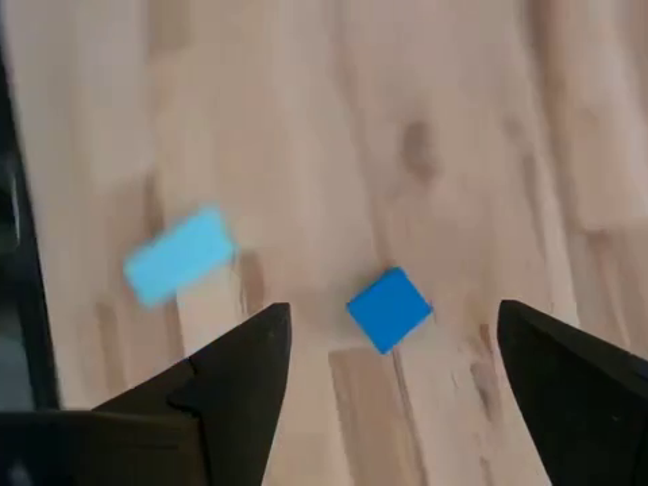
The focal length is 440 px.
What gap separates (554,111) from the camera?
0.699ft

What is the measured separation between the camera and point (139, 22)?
27.7 centimetres

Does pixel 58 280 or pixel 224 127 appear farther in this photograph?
pixel 58 280

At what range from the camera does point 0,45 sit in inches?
12.00

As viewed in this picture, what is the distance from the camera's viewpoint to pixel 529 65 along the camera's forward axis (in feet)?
0.708

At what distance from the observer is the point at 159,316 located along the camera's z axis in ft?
0.900

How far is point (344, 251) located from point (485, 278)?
0.076m

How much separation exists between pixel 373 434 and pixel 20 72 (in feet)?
1.048

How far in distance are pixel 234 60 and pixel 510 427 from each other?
0.839ft

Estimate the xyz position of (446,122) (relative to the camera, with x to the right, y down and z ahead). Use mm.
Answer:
(65, -64, 228)

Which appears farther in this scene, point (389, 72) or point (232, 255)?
point (232, 255)

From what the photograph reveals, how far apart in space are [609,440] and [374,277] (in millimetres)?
177

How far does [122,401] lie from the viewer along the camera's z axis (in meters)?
0.062

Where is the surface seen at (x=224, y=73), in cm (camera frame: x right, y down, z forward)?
(-5.8, -9.9, 26.1)

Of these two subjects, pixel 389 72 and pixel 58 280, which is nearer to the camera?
pixel 389 72

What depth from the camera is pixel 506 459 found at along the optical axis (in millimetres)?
222

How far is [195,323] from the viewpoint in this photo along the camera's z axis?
0.879ft

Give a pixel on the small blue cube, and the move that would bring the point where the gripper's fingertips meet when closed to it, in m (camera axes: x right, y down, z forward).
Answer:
(389, 309), offset (0.015, 0.016, 0.118)
